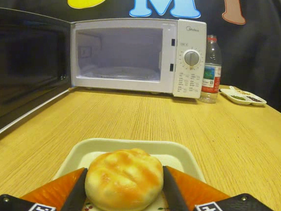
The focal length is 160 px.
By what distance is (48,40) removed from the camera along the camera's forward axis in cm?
31.3

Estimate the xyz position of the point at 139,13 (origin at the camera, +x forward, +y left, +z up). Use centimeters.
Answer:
(67.2, -0.4, 52.0)

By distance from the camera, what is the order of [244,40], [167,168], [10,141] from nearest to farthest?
[167,168] < [10,141] < [244,40]

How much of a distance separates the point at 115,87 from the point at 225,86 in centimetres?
54.0

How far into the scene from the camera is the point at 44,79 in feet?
1.094

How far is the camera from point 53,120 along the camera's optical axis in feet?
0.948

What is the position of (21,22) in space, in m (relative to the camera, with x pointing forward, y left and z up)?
(0.194, 0.213, 0.181)

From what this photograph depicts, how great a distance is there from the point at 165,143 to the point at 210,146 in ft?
0.267

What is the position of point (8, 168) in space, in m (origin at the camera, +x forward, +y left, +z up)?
(0.137, 0.166, -0.093)

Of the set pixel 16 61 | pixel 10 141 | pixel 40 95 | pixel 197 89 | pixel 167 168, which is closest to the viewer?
pixel 167 168

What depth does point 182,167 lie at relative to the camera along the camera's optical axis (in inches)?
7.13

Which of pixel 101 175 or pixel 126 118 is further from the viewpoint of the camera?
pixel 126 118

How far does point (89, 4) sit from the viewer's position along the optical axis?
0.678 m

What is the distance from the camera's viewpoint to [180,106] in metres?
0.402

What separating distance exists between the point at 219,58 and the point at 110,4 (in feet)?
2.099

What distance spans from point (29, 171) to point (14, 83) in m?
0.191

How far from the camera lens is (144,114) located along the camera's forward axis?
0.342m

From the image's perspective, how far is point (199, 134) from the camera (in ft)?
0.872

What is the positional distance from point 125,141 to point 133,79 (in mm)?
320

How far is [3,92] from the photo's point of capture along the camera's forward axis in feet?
0.653

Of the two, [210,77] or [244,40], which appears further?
[244,40]

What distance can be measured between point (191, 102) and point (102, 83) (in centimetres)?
27.2

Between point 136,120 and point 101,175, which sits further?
point 136,120
